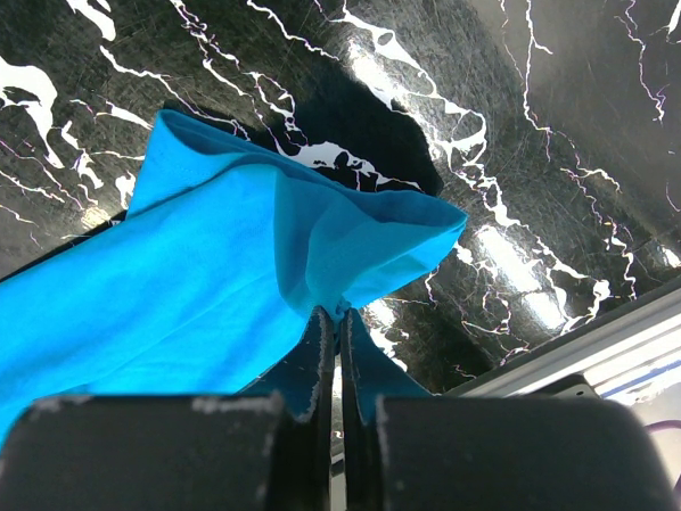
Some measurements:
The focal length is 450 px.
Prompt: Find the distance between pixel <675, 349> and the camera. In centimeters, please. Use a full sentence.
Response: From the viewpoint of this photo, pixel <675, 349> is 35.7 centimeters away.

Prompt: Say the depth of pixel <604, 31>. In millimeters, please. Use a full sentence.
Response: From where the picture was taken, pixel <604, 31> is about 204 millimeters away.

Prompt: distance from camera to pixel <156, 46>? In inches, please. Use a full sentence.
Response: The z-distance from the camera to pixel <156, 46> is 7.7 inches.

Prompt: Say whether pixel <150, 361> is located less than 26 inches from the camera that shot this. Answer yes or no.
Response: yes

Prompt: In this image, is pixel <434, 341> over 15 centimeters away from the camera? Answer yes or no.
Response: yes

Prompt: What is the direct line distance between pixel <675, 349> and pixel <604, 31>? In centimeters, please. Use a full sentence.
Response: The estimated distance from pixel <604, 31> to pixel <675, 349> is 28.1 centimeters.

